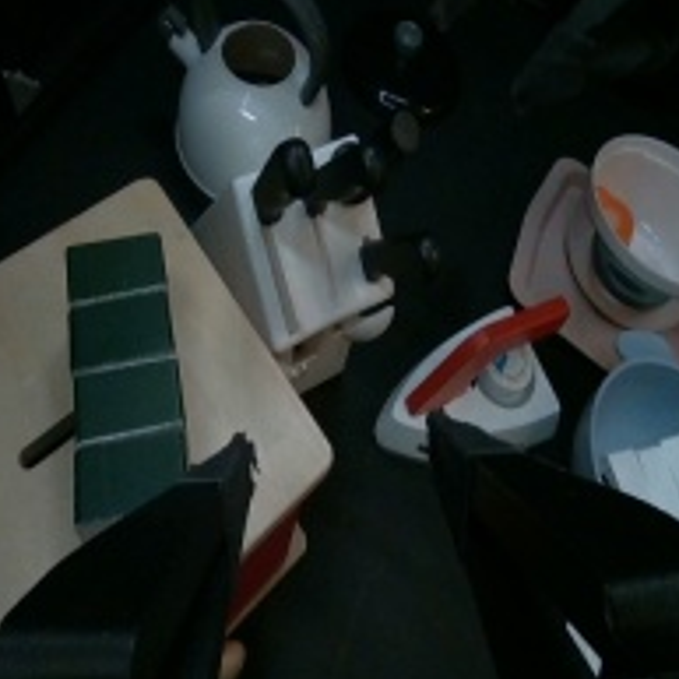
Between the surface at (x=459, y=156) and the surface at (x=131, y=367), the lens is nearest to the surface at (x=131, y=367).
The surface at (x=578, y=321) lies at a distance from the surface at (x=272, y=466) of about 12 in.
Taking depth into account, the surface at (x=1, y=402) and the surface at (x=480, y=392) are 11 in apart.
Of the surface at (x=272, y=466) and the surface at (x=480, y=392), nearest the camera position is the surface at (x=272, y=466).
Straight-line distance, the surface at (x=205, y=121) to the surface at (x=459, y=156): 9 in.
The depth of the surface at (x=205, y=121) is 16 in.
